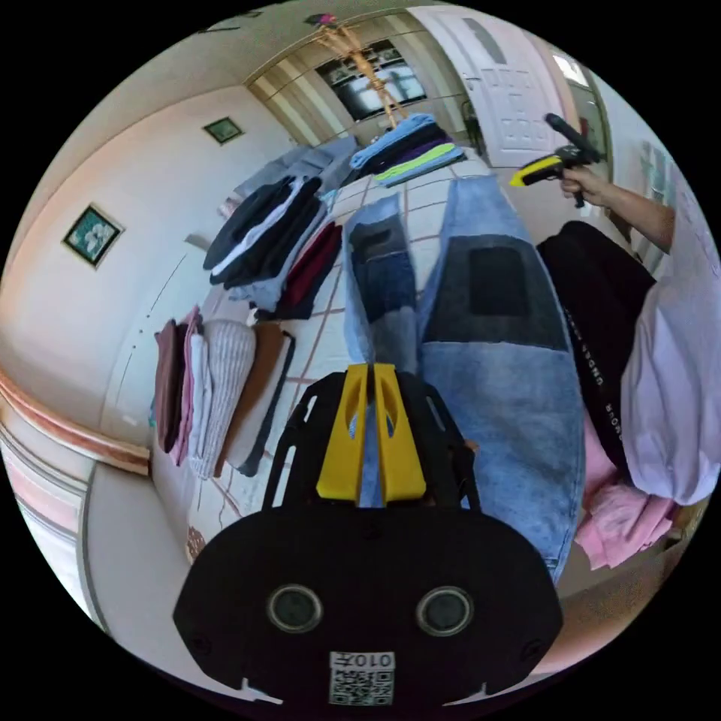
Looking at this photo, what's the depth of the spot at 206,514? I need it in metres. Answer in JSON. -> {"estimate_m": 0.531}
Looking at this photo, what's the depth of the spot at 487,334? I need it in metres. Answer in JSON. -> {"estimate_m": 0.324}
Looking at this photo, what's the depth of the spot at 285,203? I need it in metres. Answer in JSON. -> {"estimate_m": 0.465}
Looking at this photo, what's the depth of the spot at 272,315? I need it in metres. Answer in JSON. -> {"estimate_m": 0.701}
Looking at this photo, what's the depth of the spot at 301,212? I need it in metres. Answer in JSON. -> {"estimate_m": 0.502}
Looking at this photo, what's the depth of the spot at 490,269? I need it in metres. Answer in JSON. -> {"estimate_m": 0.365}
